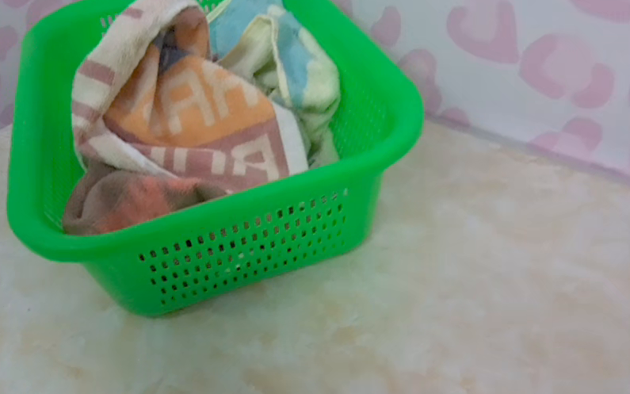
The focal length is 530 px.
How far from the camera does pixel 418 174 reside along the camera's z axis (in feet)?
1.514

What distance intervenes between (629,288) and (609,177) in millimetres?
115

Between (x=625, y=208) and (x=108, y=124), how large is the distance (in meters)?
0.381

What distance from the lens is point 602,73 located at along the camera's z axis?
44.5cm

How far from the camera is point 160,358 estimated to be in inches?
13.30

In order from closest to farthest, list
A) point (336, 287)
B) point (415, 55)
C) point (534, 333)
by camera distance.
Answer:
point (534, 333)
point (336, 287)
point (415, 55)

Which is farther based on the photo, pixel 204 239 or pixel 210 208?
pixel 204 239

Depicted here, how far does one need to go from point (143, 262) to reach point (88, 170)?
102mm

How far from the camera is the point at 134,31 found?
1.241 feet

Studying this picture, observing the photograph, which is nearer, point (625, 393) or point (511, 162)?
point (625, 393)

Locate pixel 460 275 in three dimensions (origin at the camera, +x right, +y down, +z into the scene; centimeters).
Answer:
(10.1, 5.3, 37.1)

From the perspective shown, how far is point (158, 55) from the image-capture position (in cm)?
40.9

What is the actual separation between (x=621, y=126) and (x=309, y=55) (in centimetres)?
25.5

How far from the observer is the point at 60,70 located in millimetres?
512

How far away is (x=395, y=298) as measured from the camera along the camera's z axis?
360 mm

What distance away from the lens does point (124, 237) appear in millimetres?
282

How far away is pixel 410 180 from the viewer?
456 mm

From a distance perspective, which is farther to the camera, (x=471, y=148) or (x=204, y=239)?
(x=471, y=148)

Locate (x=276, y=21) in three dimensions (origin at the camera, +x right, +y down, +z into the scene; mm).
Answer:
(-32, -132, 473)

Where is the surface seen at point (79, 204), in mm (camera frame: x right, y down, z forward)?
(-159, 6, 357)

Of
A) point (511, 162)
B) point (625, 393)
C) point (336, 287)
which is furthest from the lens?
point (511, 162)

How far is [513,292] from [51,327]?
12.76 inches

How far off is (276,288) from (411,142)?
0.438 ft
